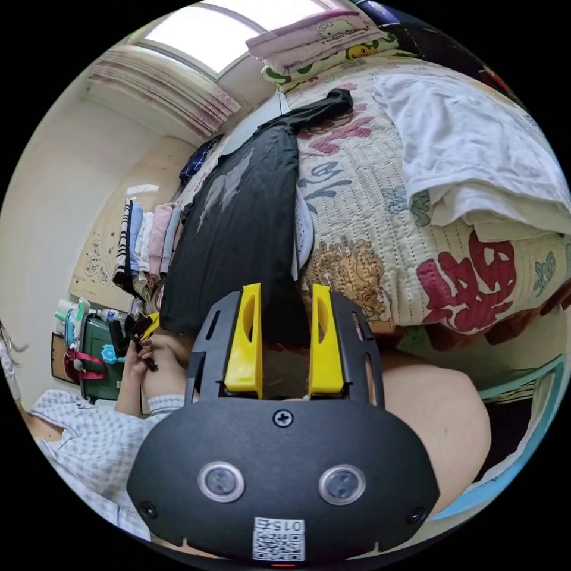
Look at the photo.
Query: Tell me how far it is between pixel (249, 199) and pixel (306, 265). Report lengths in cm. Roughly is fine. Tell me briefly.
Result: roughly 23 cm
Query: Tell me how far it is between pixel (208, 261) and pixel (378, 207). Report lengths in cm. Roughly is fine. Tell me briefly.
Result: roughly 36 cm
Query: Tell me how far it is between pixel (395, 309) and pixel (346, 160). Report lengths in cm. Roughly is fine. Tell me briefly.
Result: roughly 26 cm
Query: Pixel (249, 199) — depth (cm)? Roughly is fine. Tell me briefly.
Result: Estimated at 34 cm.
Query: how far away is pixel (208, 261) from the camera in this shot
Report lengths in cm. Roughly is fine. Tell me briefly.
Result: I'd say 37 cm.
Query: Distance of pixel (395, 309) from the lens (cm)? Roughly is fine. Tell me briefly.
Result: Maybe 17 cm.
